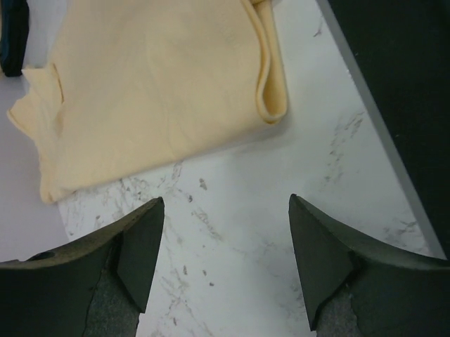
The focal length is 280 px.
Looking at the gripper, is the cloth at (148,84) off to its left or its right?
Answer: left
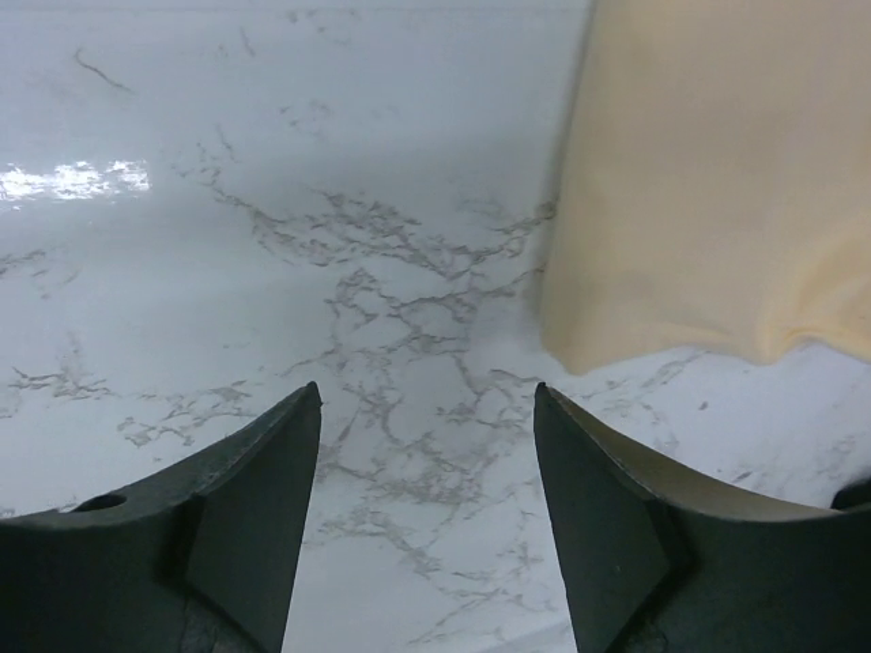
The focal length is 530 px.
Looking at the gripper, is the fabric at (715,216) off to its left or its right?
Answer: right
